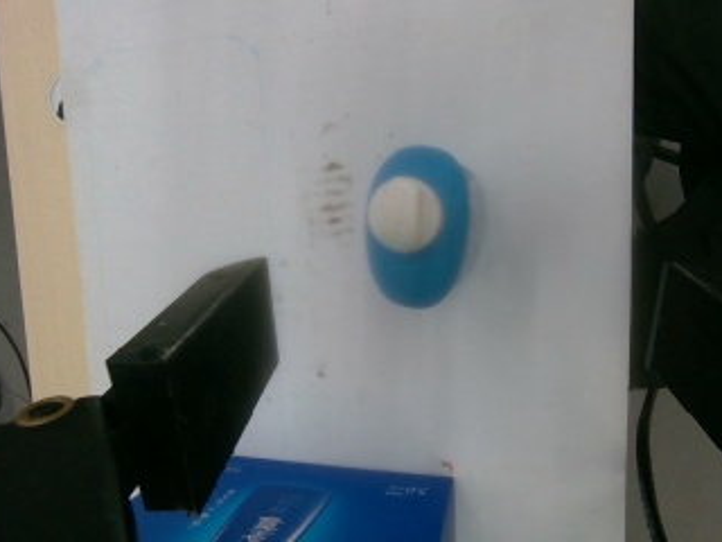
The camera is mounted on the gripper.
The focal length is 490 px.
Input: What would the bottle at (420, 226) measure tip to tip (m)? Return JSON.
Output: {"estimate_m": 0.081}
Input: Need depth of the bottle at (420, 226) from the camera. Measure in m. Return JSON.
Output: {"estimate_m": 0.213}
